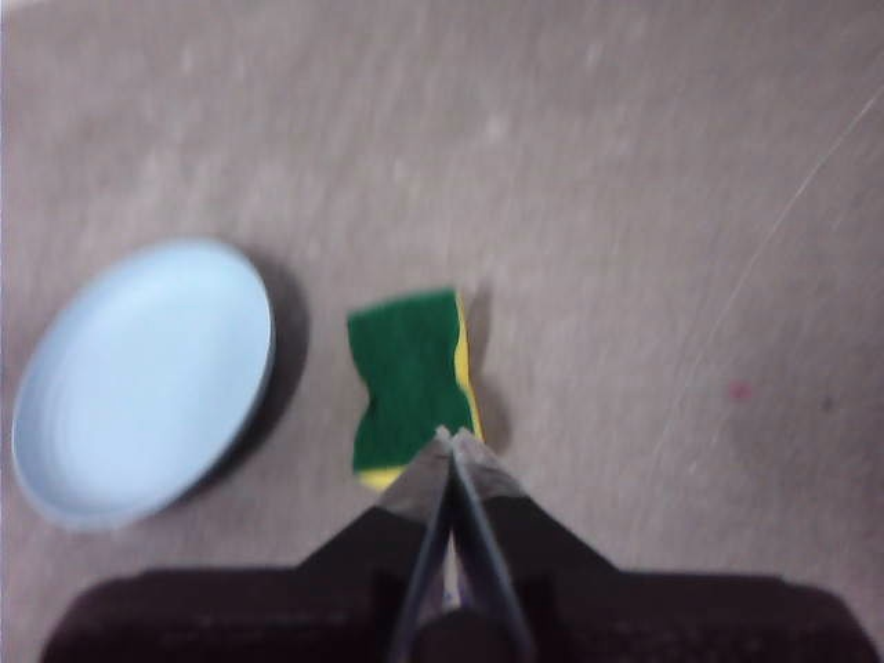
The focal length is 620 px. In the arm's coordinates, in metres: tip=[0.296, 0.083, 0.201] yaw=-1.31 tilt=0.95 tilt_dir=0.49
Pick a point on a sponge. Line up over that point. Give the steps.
Sponge: pixel (409, 383)
Spot straight below the gripper: (569, 587)
Gap right in the image ≈ -0.070 m
Gap up in the image ≈ 0.097 m
Image right, in the arm's axes = (cos(yaw), sin(yaw)) = (cos(-1.31), sin(-1.31)) = (0.258, -0.966)
Image up, in the arm's axes = (-sin(yaw), cos(yaw)) = (0.966, 0.258)
Move = gap right × image right + gap up × image up = -0.070 × (0.258, -0.966) + 0.097 × (0.966, 0.258) = (0.076, 0.093) m
New position = tip + move = (0.296, 0.083) + (0.076, 0.093) = (0.372, 0.176) m
Length of the move = √(0.076² + 0.093²) = 0.120 m
Already lined up (within 0.02 m)? 0.120 ≥ 0.02, so no
